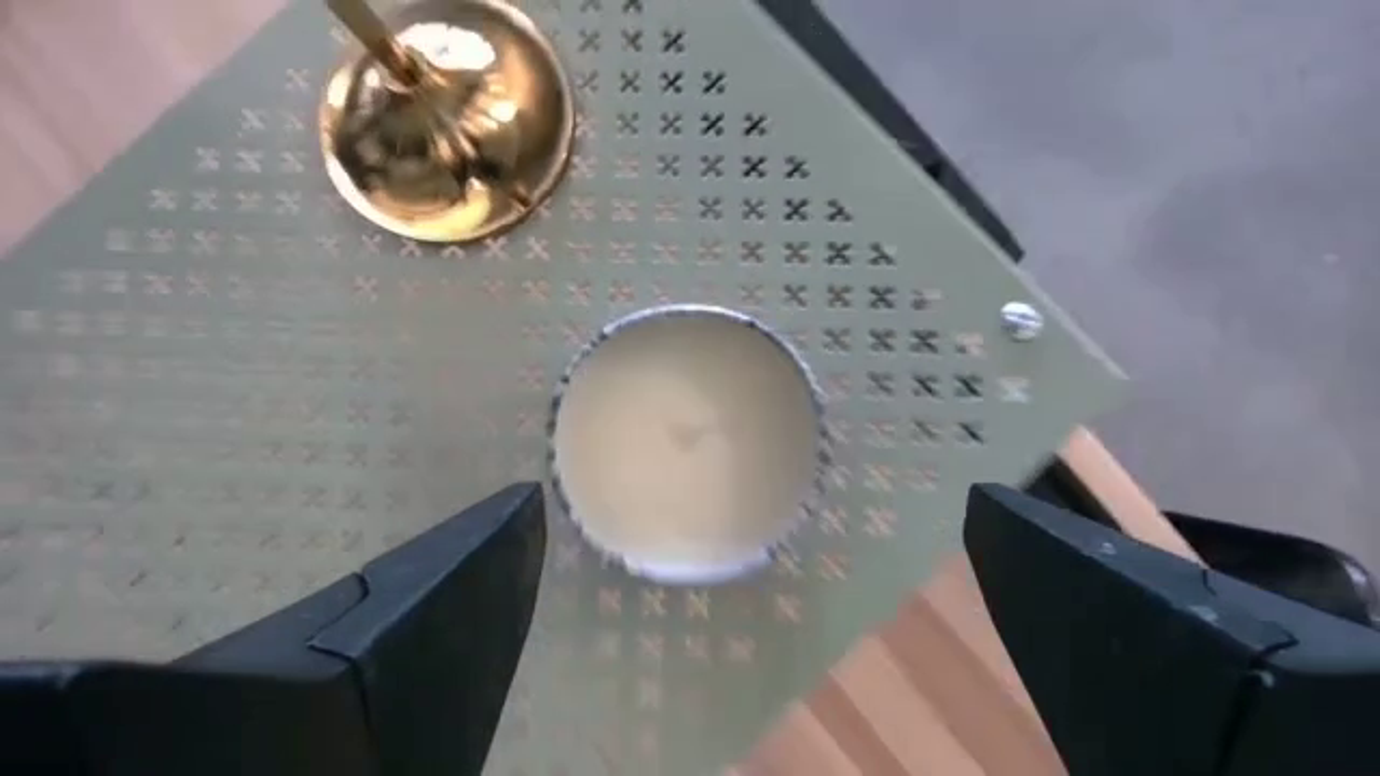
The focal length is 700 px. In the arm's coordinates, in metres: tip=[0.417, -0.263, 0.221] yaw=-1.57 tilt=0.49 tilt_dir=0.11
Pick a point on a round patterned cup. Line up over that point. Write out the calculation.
Round patterned cup: pixel (686, 423)
Where the gripper would land: (765, 499)
Gap right in the image ≈ -0.017 m
Gap up in the image ≈ 0.017 m
Image right, in the arm's axes = (cos(yaw), sin(yaw)) = (cos(-1.57), sin(-1.57)) = (0.001, -1.000)
Image up, in the arm's axes = (-sin(yaw), cos(yaw)) = (1.000, 0.001)
Move = gap right · image right + gap up · image up = -0.017 · (0.001, -1.000) + 0.017 · (1.000, 0.001) = (0.017, 0.017) m
Target = tip + move = (0.417, -0.263) + (0.017, 0.017) = (0.434, -0.246) m
Length of the move = √(0.017² + 0.017²) = 0.024 m
Lined up before moving (within 0.02 m)? 0.024 ≥ 0.02, so no
